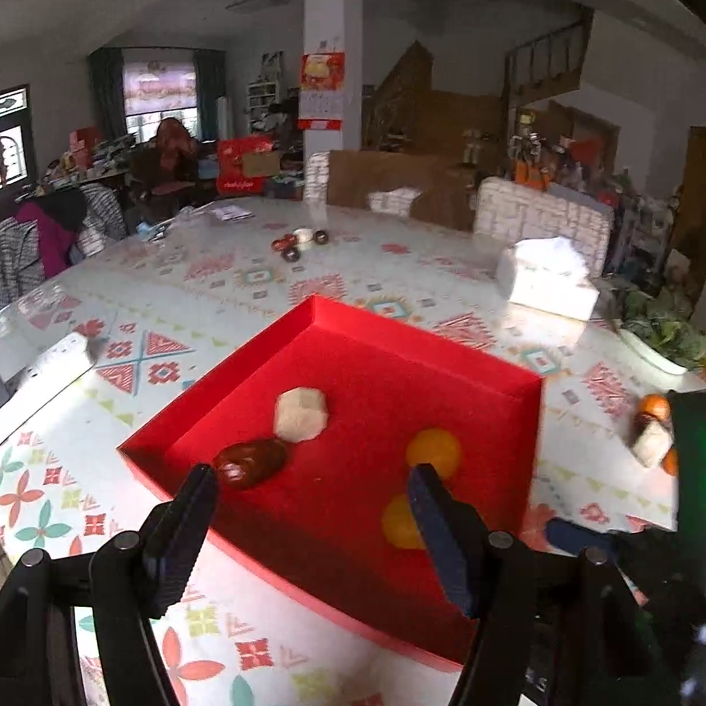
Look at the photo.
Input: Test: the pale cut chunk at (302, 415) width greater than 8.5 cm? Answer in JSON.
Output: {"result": false}
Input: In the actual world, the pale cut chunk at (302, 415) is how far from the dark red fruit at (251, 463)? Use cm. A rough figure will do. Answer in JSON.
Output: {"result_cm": 5}
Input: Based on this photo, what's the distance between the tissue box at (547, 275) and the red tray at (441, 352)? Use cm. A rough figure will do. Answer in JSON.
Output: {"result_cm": 25}
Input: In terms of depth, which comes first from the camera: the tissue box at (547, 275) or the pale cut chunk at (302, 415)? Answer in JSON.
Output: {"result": "pale cut chunk"}
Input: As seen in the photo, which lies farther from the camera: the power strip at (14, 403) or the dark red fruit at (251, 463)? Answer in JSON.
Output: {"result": "power strip"}
